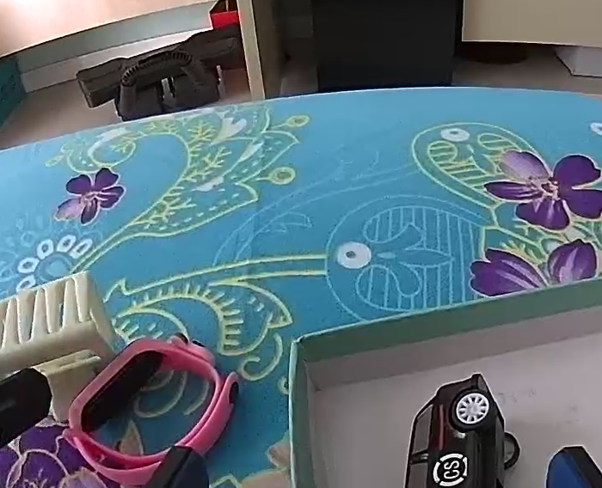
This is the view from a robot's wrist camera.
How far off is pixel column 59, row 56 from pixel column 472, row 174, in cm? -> About 161.9 cm apart.
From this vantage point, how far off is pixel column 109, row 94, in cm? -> Approximately 114.4 cm.
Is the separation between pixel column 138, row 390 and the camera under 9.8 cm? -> No
